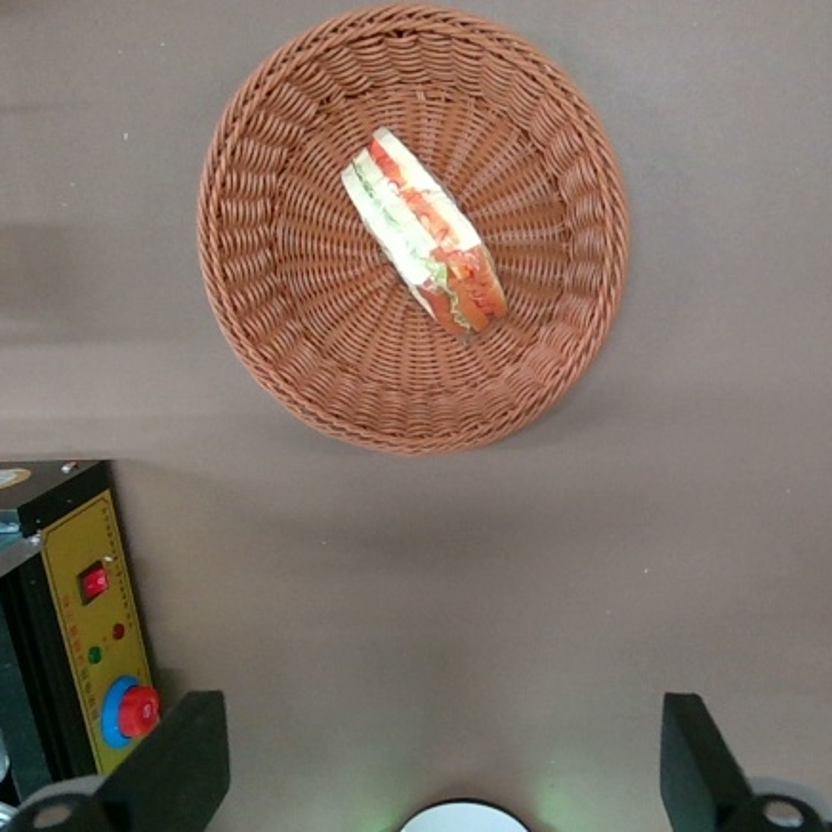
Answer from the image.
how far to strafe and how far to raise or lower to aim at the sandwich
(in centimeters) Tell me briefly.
Move 3.4 cm left and 14.3 cm up.
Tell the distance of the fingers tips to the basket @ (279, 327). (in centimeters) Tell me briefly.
That's about 44.6 cm.
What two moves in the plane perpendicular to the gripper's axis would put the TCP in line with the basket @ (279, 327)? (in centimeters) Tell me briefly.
Move 15.4 cm left and 9.1 cm up.
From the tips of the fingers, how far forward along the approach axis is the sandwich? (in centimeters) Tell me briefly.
Approx. 30.5 cm.
